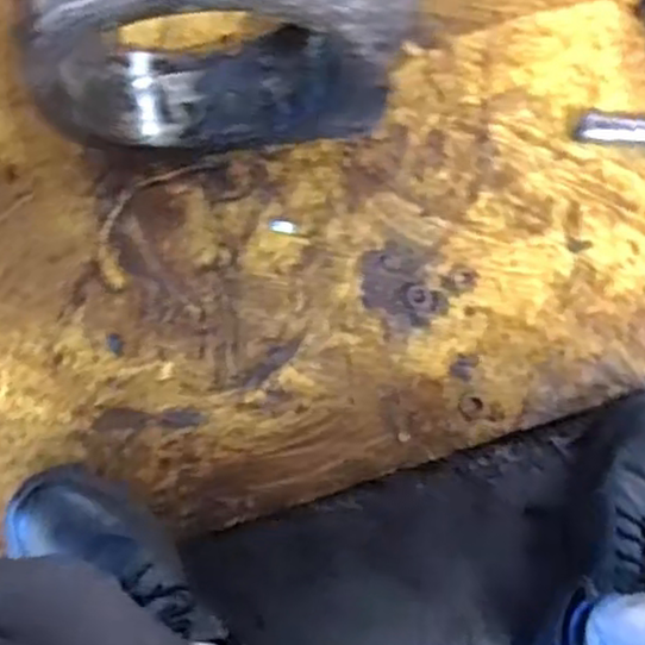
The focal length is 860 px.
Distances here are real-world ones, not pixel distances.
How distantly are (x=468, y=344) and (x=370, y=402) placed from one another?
0.100 m

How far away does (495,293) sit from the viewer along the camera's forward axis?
747 mm

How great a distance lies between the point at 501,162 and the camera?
76.8cm

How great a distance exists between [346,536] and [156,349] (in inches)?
8.78

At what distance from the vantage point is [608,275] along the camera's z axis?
760 millimetres

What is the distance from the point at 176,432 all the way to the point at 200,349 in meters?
0.072

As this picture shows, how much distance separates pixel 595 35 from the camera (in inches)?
30.91

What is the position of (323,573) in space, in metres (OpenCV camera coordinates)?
(0.001, 0.212, 0.706)

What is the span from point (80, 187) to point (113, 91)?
0.292ft

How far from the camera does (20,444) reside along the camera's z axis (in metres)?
0.707

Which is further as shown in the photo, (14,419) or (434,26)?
(434,26)

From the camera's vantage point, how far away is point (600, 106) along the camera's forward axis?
0.778 metres

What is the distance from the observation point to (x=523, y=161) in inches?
30.28

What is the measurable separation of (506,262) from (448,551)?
10.08 inches

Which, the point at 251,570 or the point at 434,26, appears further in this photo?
the point at 434,26

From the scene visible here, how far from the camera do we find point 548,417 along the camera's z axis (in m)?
0.736

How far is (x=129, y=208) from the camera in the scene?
29.27 inches

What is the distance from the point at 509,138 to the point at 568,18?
12.2cm

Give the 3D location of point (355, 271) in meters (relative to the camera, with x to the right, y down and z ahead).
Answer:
(0.030, -0.041, 0.747)

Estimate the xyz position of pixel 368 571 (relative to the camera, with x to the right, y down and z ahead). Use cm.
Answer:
(4.0, 21.3, 70.9)
